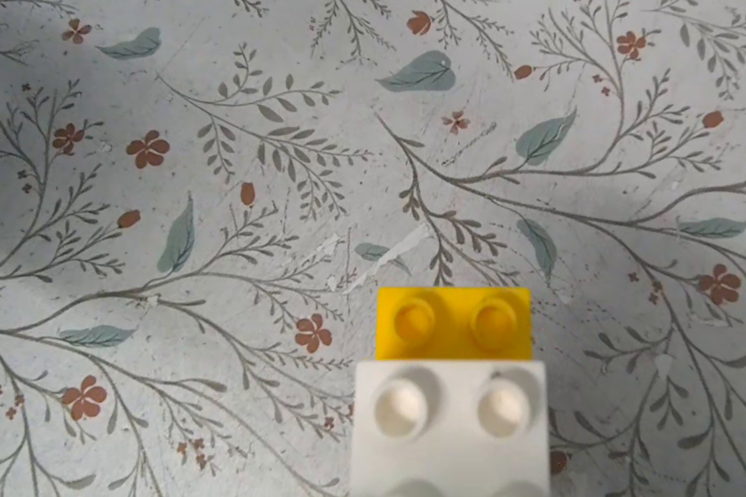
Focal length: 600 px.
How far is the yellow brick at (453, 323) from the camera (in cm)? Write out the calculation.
Physical size: about 2.7 cm
Endpoints: (376, 323), (532, 323)
Size in pixels = 532 - 376 = 156 px
Distance from the camera = focal length * physical size / size in pixels = 600 * 2.7 / 156 = 10.4 cm
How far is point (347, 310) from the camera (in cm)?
23.7
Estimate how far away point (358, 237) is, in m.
0.246
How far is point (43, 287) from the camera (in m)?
0.239
